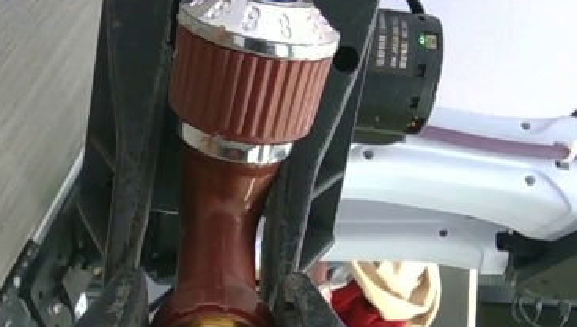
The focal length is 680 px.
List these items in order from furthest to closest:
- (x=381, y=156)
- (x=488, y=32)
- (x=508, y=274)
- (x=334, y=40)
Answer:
(x=488, y=32)
(x=508, y=274)
(x=381, y=156)
(x=334, y=40)

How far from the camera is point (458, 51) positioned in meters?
0.762

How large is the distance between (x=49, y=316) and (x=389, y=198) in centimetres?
27.9

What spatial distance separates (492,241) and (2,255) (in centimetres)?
33.1

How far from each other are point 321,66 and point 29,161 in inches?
15.31

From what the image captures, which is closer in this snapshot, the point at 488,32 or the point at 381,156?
the point at 381,156

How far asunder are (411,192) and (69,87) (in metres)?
0.314

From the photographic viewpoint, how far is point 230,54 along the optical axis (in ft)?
0.490

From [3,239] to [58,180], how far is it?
93 mm

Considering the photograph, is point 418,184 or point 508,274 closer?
point 418,184

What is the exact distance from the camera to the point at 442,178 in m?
0.379

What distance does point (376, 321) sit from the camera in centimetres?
99.3

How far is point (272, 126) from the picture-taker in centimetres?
15.5

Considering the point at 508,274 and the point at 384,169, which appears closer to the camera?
the point at 384,169

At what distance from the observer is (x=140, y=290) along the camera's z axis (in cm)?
12.4

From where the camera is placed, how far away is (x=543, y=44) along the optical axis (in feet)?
2.463

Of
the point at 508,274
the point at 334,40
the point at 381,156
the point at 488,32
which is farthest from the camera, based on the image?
the point at 488,32

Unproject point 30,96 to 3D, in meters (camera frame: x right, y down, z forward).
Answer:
(-0.192, -0.050, 0.491)

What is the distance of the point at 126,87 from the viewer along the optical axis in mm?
182

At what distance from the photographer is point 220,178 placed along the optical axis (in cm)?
15.7

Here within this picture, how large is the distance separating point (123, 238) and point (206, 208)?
23mm

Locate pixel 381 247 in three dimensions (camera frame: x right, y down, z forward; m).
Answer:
(0.063, 0.059, 0.479)

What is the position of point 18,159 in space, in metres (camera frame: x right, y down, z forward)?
(-0.195, -0.003, 0.472)
